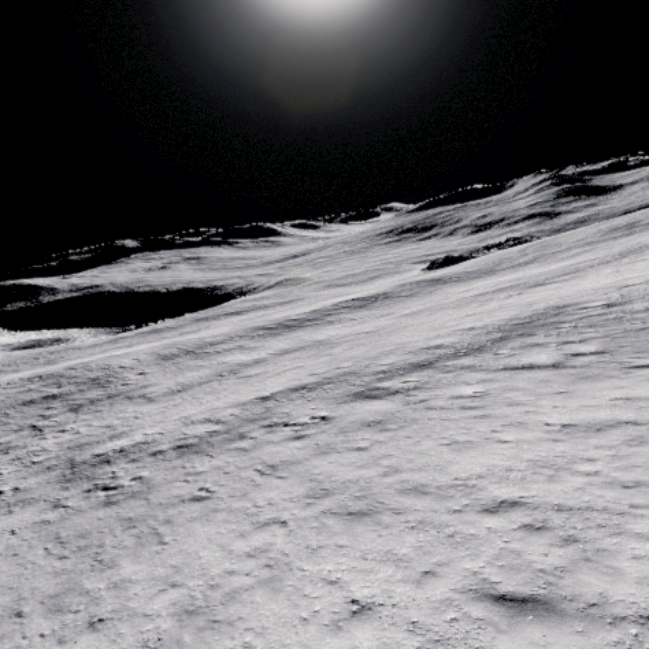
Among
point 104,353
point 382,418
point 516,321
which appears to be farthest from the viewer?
point 104,353

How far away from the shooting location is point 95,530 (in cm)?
1289

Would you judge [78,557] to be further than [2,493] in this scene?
No

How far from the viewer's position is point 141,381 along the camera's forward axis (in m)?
38.1

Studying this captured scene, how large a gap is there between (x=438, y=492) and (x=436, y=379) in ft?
29.0

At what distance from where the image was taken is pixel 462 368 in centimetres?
1943

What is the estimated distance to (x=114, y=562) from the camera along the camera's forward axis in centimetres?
1075

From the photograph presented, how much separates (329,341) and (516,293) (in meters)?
15.1

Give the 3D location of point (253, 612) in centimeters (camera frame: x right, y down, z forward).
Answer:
(-134, 550, 773)

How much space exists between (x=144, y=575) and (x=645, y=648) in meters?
9.70

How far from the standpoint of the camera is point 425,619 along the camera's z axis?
677cm

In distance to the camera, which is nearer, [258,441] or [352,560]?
[352,560]

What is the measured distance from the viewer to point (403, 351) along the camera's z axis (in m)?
25.6

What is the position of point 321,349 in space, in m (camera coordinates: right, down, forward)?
(-0.36, 2.19, 34.39)

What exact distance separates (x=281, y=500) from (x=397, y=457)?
359 centimetres

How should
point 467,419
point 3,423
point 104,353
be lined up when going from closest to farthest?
point 467,419
point 3,423
point 104,353

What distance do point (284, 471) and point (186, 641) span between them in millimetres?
6431

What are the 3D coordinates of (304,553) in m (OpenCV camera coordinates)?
(-0.45, 5.09, 9.18)

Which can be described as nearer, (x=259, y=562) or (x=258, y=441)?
(x=259, y=562)

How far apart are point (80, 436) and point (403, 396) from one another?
67.6ft

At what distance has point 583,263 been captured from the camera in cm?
4212

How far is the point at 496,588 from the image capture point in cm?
713

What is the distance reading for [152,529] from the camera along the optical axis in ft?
39.4
